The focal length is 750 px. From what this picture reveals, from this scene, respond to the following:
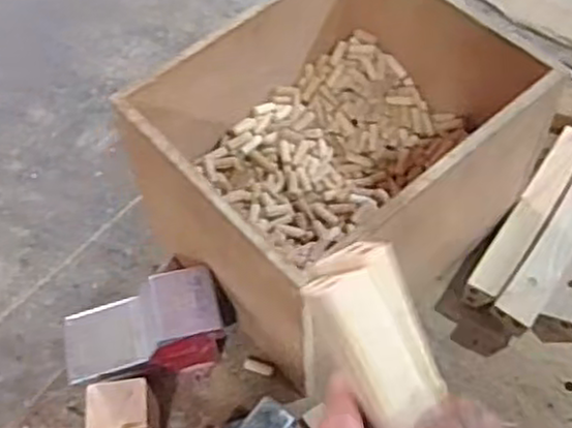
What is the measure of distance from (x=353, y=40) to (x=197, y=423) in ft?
1.472

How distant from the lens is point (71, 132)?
2.006 metres

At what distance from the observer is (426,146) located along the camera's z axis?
817 mm

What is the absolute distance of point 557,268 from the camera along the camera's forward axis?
2.573 feet

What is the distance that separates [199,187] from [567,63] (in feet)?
1.989

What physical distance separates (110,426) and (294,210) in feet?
0.919

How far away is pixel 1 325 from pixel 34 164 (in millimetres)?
465

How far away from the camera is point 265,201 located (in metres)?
0.783

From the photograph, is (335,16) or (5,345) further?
(5,345)

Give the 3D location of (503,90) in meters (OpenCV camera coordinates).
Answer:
(0.213, -0.122, 0.742)

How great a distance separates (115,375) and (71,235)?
1199 millimetres

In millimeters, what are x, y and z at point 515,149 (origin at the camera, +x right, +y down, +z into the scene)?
(219, -62, 722)

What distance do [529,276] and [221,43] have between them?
388 mm

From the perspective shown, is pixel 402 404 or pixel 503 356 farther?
pixel 503 356

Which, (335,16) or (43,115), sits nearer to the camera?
(335,16)

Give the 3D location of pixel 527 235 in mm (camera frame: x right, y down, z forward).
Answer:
(255, 22, 805)

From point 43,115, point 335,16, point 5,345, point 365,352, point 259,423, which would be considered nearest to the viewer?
point 365,352

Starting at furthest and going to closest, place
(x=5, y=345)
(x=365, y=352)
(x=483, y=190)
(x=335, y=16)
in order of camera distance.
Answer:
(x=5, y=345) > (x=335, y=16) > (x=483, y=190) > (x=365, y=352)

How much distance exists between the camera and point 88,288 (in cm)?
175.3

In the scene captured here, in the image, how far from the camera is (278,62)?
800 mm

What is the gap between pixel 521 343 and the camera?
77.5cm

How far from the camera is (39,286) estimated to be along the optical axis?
5.714ft

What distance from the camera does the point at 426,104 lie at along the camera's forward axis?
33.00 inches
